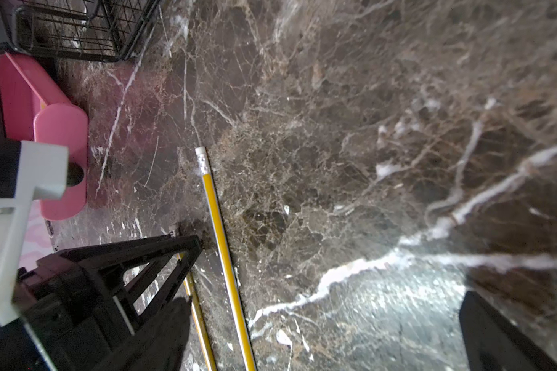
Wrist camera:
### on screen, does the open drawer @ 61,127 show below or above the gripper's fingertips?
above

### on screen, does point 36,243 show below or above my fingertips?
above

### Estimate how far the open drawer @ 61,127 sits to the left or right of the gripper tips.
31.4 centimetres to the left

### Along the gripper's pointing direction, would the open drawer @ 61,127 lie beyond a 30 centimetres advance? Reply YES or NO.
NO

